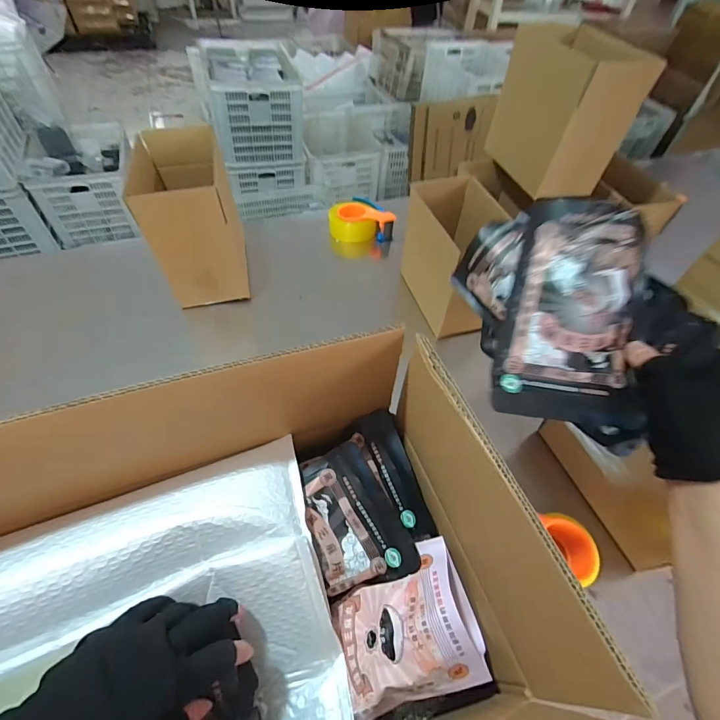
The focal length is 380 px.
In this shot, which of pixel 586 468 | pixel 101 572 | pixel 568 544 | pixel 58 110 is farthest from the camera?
pixel 58 110

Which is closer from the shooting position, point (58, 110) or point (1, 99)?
point (1, 99)

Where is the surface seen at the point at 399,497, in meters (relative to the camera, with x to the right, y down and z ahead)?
(0.043, 0.151, 0.421)

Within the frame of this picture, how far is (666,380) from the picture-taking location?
333 millimetres

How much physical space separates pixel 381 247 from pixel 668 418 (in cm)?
80.1

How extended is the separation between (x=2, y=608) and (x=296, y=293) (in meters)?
0.69

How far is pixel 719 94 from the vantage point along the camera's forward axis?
1780 mm

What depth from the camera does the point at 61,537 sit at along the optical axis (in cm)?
32.4

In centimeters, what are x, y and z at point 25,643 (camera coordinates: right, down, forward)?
(-25.9, 22.1, 29.8)

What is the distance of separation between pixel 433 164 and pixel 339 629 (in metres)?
2.09

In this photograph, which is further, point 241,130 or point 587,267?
point 241,130

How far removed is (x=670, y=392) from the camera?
1.078 feet

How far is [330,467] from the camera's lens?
15.73 inches

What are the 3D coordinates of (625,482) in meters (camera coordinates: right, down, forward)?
(0.371, 0.171, 0.536)

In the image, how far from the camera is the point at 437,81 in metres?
2.05

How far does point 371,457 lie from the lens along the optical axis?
16.80 inches

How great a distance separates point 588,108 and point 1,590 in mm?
918

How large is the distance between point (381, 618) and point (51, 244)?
213.5 cm

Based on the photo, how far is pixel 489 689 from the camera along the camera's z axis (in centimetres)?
35.3

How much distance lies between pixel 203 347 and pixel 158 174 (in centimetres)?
37.9

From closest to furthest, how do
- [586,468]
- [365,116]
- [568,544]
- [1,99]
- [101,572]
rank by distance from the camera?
1. [101,572]
2. [568,544]
3. [586,468]
4. [1,99]
5. [365,116]

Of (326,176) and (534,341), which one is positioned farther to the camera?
(326,176)

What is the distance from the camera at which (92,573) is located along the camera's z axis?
0.31 m
